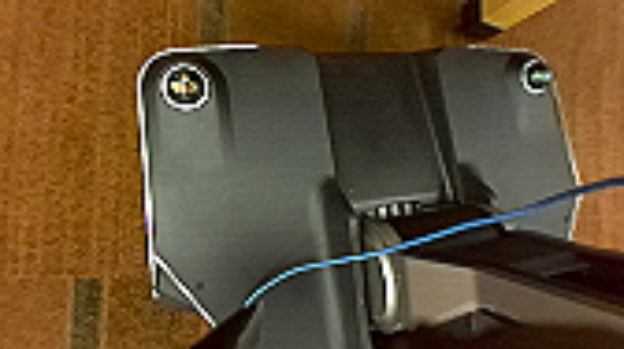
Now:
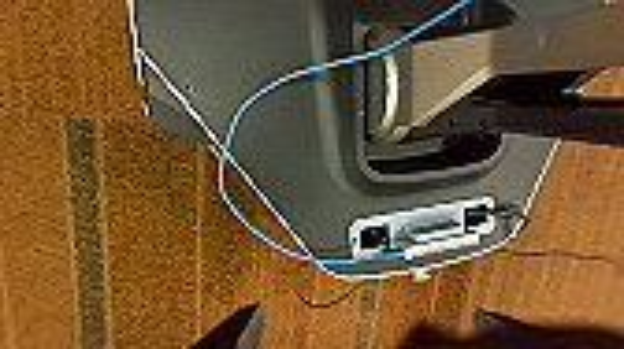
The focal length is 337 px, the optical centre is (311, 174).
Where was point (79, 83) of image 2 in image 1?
[92, 244]
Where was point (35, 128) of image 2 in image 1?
[43, 291]
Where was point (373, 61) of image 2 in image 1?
[370, 261]
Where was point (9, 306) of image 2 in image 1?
out of view
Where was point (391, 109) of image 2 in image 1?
[391, 307]
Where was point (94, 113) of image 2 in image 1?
[103, 271]
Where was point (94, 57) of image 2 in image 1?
[109, 219]
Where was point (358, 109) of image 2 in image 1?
[359, 299]
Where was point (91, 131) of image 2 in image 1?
[98, 290]
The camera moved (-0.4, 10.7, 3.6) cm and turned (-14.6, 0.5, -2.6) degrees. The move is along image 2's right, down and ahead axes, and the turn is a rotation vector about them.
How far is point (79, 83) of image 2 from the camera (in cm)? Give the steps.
Same point in image 1: (92, 244)
Lens distortion: small
With the camera's turn undone = (92, 244) rotated by (14.6, -0.5, 2.6) degrees = (90, 147)
Shift in y = 147 - 83 = 64 px
Pixels from centre = 147 - 174 = -27 px
Depth = (focal length * move down - pixels from centre * move ahead) / shift = (337 * 10.7 - (-27) * 3.6) / 64 = (3605.9 - (-97.2)) / 64 = 3703.1 / 64 = 57.9 cm
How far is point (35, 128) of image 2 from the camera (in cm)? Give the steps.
Same point in image 1: (43, 291)
Lens distortion: small
With the camera's turn undone = (43, 291) rotated by (14.6, -0.5, 2.6) degrees = (48, 190)
Shift in y = 190 - 128 = 62 px
Pixels from centre = 190 - 174 = 16 px
Depth = (focal length * move down - pixels from centre * move ahead) / shift = (337 * 10.7 - 16 * 3.6) / 62 = (3605.9 - 57.6) / 62 = 3548.3 / 62 = 57.2 cm
